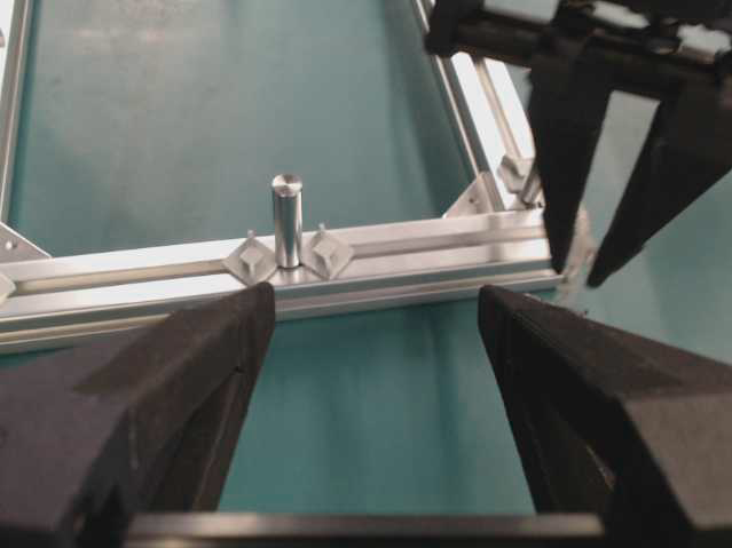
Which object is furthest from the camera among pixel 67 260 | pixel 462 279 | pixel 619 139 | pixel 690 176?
pixel 619 139

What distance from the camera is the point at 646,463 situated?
0.093 metres

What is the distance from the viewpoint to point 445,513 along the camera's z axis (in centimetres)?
30.4

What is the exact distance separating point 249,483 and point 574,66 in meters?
0.208

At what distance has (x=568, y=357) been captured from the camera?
0.117 meters

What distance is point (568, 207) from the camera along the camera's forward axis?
0.283 m

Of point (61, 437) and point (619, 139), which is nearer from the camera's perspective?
point (61, 437)

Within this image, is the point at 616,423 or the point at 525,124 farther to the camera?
the point at 525,124

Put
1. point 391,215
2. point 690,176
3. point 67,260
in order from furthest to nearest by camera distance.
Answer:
1. point 391,215
2. point 67,260
3. point 690,176

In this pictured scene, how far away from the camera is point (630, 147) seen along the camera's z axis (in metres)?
0.428

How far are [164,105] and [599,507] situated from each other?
36.7 centimetres

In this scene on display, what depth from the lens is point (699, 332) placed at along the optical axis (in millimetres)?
360

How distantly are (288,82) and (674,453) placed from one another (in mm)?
388

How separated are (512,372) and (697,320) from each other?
0.262m

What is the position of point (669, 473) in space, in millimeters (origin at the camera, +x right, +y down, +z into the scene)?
(36, 24, 88)

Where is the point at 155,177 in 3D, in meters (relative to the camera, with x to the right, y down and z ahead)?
(-0.114, -0.052, 0.391)

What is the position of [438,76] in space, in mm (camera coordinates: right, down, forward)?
(44, -121, 445)

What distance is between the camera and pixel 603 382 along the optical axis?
10.6 cm

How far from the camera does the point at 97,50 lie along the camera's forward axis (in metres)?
0.445

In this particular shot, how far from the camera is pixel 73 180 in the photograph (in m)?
0.385

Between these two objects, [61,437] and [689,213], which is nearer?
[61,437]

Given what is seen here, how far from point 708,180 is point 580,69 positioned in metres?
0.059

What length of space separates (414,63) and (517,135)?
0.348ft
